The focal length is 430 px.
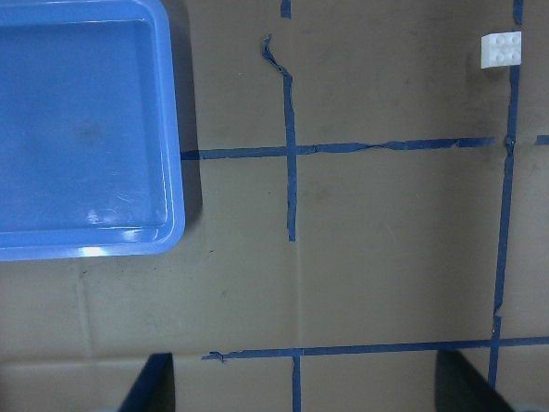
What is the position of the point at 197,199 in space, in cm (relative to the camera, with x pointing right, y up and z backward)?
(-8.5, 0.7, -47.6)

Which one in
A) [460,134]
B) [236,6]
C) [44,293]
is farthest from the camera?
[44,293]

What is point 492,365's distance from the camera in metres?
0.524

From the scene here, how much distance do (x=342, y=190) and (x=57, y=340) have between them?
379 millimetres

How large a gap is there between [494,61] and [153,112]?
0.353m

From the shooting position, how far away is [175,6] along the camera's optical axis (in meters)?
0.435

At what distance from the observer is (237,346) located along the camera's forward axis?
1.686 feet

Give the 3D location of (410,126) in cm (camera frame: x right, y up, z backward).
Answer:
(14.6, 8.5, -46.3)

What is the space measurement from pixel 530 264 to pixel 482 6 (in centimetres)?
28.9

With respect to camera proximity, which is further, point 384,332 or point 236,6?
point 384,332

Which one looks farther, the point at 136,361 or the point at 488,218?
the point at 136,361

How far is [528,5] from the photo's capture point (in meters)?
0.440

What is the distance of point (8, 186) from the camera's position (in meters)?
0.471

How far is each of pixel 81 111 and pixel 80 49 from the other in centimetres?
6.3

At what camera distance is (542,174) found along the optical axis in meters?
0.476

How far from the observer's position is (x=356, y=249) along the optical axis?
490mm

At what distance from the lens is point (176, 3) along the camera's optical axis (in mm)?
434

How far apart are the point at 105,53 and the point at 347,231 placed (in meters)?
0.322

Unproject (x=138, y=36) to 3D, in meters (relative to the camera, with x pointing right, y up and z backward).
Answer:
(-0.140, 0.174, -0.441)

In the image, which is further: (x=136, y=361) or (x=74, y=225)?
(x=136, y=361)

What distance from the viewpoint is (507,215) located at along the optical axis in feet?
1.592

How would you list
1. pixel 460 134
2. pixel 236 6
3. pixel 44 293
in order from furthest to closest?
pixel 44 293 → pixel 460 134 → pixel 236 6

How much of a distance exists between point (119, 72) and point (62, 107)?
0.073 meters
